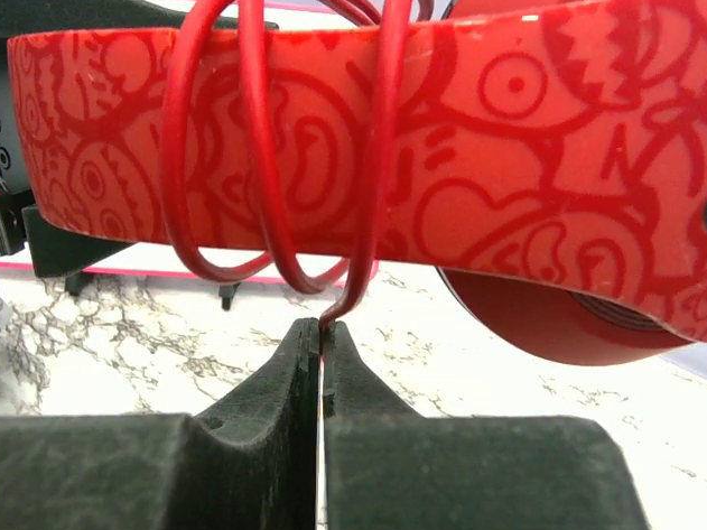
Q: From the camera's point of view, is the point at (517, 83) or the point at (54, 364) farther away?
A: It's the point at (54, 364).
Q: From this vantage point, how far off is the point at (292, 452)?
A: The depth is 73 mm.
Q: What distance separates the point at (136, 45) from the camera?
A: That's 83 mm.
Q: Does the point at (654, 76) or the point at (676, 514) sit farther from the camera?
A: It would be the point at (676, 514).
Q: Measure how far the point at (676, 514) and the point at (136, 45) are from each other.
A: Around 499 mm, point to point.
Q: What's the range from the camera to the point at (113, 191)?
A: I'd estimate 96 mm.
